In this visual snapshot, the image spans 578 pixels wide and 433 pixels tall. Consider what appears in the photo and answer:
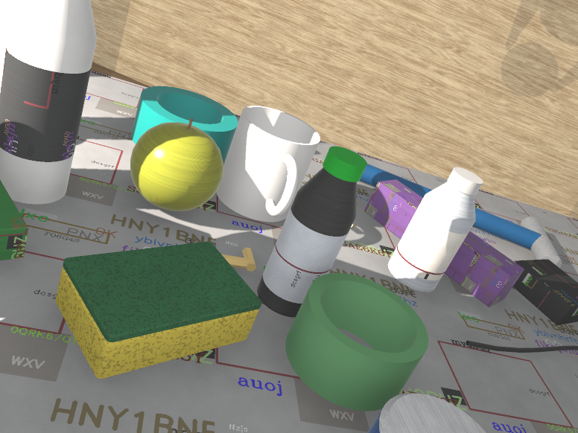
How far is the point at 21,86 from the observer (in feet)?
1.36

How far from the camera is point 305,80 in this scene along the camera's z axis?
274.0 centimetres

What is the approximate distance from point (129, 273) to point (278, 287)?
0.12 meters

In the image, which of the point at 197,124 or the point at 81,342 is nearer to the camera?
the point at 81,342

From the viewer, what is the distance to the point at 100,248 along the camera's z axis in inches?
17.66

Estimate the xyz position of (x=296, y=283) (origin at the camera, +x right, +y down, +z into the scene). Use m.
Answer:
(0.006, 0.052, 0.443)

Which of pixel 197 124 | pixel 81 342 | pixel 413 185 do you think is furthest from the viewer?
pixel 413 185

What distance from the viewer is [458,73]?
8.500 feet

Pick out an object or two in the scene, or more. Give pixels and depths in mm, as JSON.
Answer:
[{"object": "bottle", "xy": [436, 231], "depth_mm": 539}, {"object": "box", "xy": [470, 260], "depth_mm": 599}, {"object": "mug", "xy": [267, 163], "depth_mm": 544}]

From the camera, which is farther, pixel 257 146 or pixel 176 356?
pixel 257 146

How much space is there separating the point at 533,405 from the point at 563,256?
38.3cm

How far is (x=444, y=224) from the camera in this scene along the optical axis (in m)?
0.53

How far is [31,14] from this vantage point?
39.6 cm

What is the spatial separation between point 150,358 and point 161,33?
2669mm

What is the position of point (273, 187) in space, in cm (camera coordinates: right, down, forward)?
(-1.5, -2.9, 55.8)

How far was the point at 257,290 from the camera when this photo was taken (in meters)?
0.47

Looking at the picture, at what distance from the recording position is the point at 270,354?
0.41 metres

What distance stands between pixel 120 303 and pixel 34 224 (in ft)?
0.47
